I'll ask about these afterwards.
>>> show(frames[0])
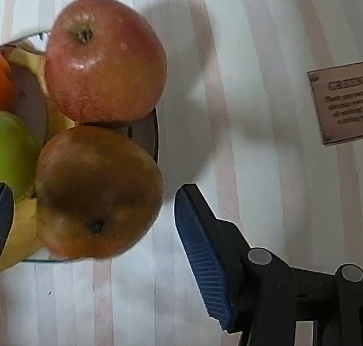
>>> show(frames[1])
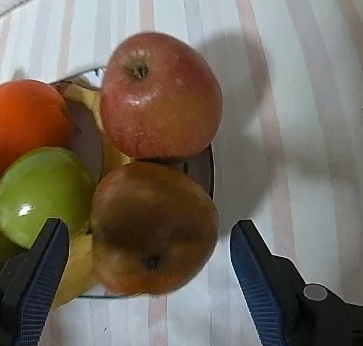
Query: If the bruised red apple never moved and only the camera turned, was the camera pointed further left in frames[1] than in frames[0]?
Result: yes
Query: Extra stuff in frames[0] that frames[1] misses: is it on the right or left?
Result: right
